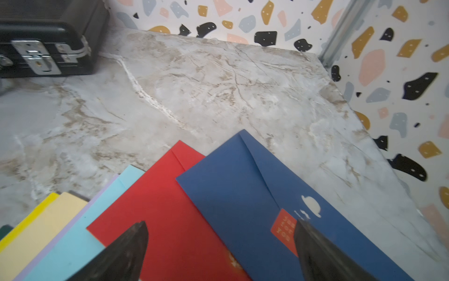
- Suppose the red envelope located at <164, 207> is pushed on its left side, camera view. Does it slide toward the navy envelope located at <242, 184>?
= yes
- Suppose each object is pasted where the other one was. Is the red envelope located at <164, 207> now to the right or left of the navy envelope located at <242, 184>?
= right
